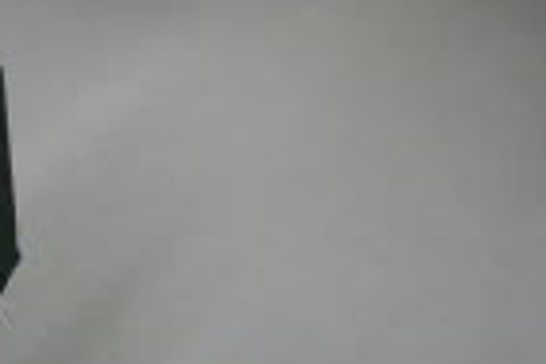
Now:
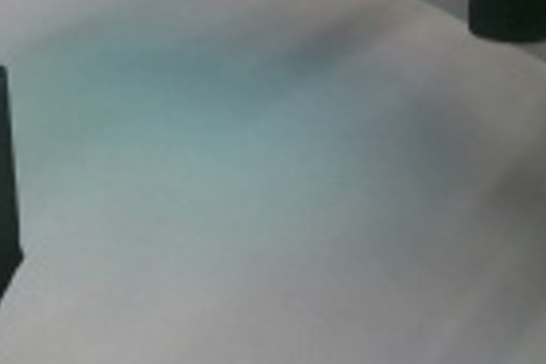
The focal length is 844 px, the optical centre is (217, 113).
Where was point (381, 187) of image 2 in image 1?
[467, 6]
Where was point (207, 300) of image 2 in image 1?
[328, 105]
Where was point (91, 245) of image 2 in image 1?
[212, 65]
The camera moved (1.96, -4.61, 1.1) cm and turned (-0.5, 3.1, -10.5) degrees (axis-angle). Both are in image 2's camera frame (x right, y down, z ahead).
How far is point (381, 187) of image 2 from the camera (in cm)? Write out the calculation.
In image 1: (467, 6)
Lens distortion: small
Corrected for the turn = (467, 6) rotated by (0.5, -3.1, 10.5) degrees = (434, 43)
Parallax in y = 43 - 187 = -144 px
Pixels from centre = 43 - 113 = -70 px
Depth = (focal length · move down - pixels from centre · move ahead) / parallax = (844 · (-4.61) - (-70) · 1.1) / (-144) = (-3890.84 - (-77)) / (-144) = -3813.84 / (-144) = 26.5 cm
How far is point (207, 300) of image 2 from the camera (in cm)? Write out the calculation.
In image 1: (328, 105)
Lens distortion: small
Corrected for the turn = (328, 105) rotated by (0.5, -3.1, 10.5) degrees = (282, 114)
Parallax in y = 114 - 300 = -186 px
Pixels from centre = 114 - 113 = 1 px
Depth = (focal length · move down - pixels from centre · move ahead) / parallax = (844 · (-4.61) - 1 · 1.1) / (-186) = (-3890.84 - 1.1) / (-186) = -3891.94 / (-186) = 20.9 cm
